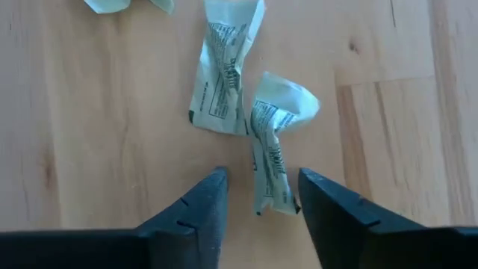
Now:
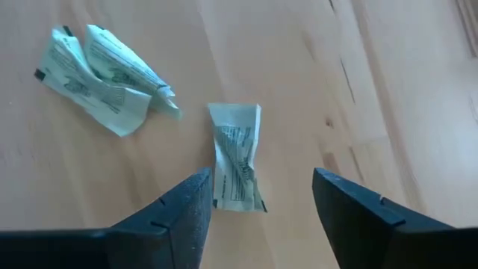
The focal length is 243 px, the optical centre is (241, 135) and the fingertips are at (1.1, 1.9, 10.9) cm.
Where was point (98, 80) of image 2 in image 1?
out of view
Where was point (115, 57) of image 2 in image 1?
out of view
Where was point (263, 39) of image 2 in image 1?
out of view
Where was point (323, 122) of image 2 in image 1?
[345, 44]
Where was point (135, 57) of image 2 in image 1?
out of view
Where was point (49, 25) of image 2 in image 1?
out of view
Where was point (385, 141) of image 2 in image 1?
[428, 82]
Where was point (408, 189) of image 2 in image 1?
[449, 149]
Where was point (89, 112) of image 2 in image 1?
out of view
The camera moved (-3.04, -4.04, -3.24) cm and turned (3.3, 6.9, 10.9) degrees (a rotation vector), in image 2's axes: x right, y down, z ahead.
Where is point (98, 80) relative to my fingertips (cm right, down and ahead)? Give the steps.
In image 1: out of view, so can't triangulate
Depth: about 11.9 cm
Right of the camera = (x - centre x) * depth / focal length = (98 - 241) * 11.9 / 243 = -7.0 cm
Down from the camera = (y - centre y) * depth / focal length = (80 - 135) * 11.9 / 243 = -2.7 cm
Offset = (right, down, depth) - fingertips = (-7.0, -2.7, 11.9) - (1.1, 1.9, 10.9) = (-8.1, -4.6, 1.0) cm
Between the fingers? no
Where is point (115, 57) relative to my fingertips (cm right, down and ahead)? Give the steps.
In image 1: out of view, so can't triangulate
Depth: about 12.1 cm
Right of the camera = (x - centre x) * depth / focal length = (115 - 241) * 12.1 / 243 = -6.3 cm
Down from the camera = (y - centre y) * depth / focal length = (57 - 135) * 12.1 / 243 = -3.9 cm
Offset = (right, down, depth) - fingertips = (-6.3, -3.9, 12.1) - (1.1, 1.9, 10.9) = (-7.4, -5.8, 1.2) cm
Between the fingers? no
